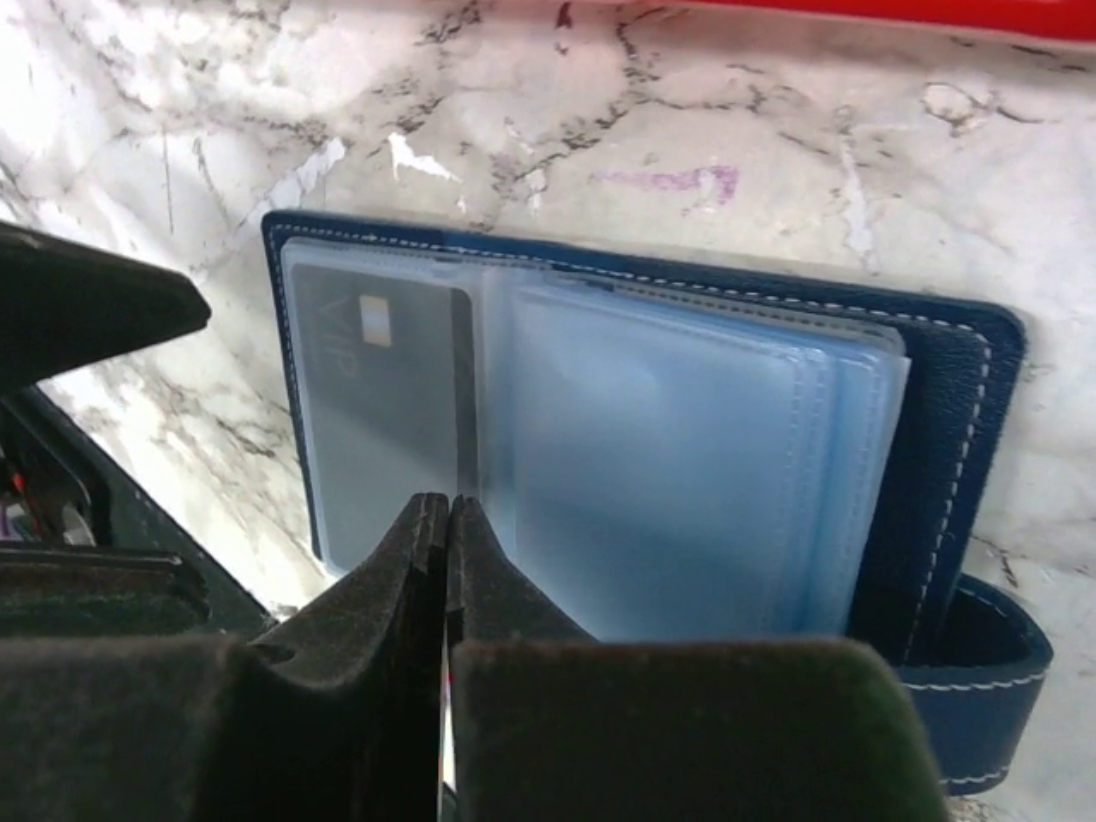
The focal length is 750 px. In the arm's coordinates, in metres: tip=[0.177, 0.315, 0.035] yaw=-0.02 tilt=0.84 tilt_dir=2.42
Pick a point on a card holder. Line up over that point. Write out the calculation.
Card holder: pixel (964, 646)
Spot straight below the gripper: (520, 471)
Offset right in the picture ≈ 0.087 m
Offset up in the picture ≈ -0.001 m
Picture right, in the arm's axes = (cos(yaw), sin(yaw)) = (cos(-0.02), sin(-0.02)) = (1.000, -0.020)
Picture up, in the arm's axes = (-sin(yaw), cos(yaw)) = (0.020, 1.000)
Move = offset right × picture right + offset up × picture up = 0.087 × (1.000, -0.020) + (-0.001) × (0.020, 1.000) = (0.087, -0.003) m
Goal = tip + move = (0.177, 0.315) + (0.087, -0.003) = (0.264, 0.312) m
Length of the move = √(0.087² + (-0.003)²) = 0.087 m
Lined up before moving (within 0.02 m)? 0.087 ≥ 0.02, so no
